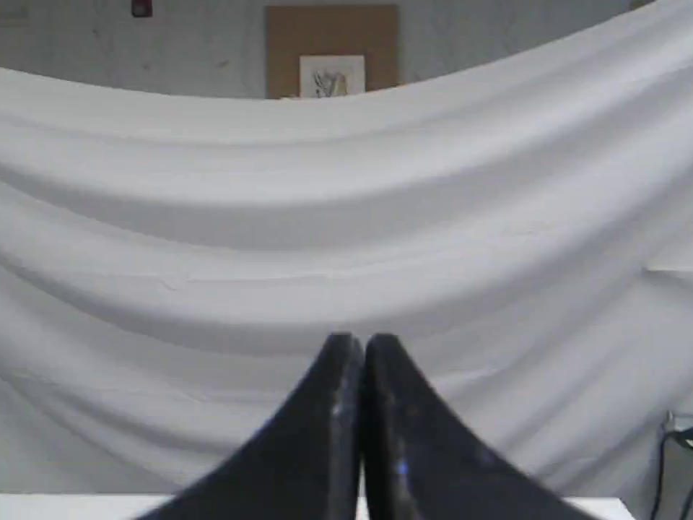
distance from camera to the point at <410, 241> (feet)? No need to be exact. 4 feet
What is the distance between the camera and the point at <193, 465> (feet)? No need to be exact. 4 feet
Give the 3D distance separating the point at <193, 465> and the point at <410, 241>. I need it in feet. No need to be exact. 2 feet
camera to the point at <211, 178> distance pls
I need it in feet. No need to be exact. 4 feet
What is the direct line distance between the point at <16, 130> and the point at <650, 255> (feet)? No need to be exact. 4 feet
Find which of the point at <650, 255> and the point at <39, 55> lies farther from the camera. The point at <39, 55>
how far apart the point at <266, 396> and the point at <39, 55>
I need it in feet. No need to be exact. 9 feet
